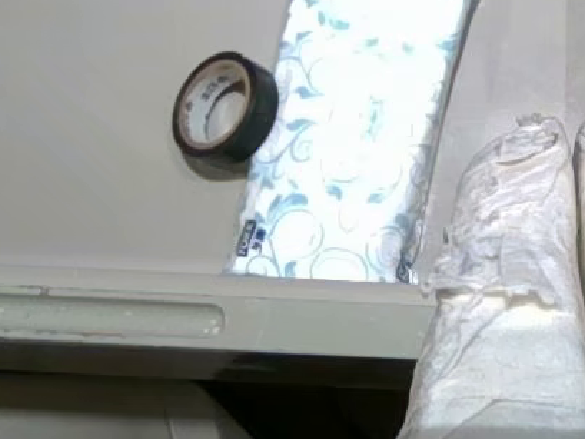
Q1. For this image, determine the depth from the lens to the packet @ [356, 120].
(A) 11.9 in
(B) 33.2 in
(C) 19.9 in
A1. C

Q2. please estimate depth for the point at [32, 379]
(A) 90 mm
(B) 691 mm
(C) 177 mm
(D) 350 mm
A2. B

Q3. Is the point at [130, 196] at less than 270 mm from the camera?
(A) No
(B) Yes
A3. A

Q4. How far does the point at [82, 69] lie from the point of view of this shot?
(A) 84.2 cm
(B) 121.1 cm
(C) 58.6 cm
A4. C

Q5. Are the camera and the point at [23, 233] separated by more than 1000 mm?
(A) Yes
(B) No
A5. B

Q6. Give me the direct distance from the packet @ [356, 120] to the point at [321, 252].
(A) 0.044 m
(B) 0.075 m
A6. B

